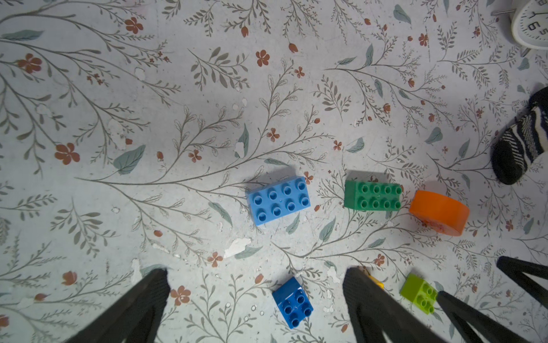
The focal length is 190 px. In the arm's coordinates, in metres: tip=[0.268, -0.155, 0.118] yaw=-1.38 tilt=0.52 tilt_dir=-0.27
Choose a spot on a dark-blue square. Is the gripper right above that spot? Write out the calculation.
Dark-blue square: at (292, 303)
Where the gripper would land: (235, 219)
Error right in the image: about 0.059 m
Error up in the image: about -0.085 m
Image right, in the arm's axes = (cos(yaw), sin(yaw)) = (cos(-1.38), sin(-1.38)) = (0.190, -0.982)
Image up, in the arm's axes = (-sin(yaw), cos(yaw)) = (0.982, 0.190)
Move = error right * image right + error up * image up = 0.059 * (0.190, -0.982) + (-0.085) * (0.982, 0.190) = (-0.072, -0.074) m
Goal = tip + move = (0.268, -0.155) + (-0.072, -0.074) = (0.196, -0.229) m
Distance to move = sqrt((-0.072)^2 + (-0.074)^2) = 0.103 m
Lined up (within 0.02 m)? 0.103 >= 0.02, so no
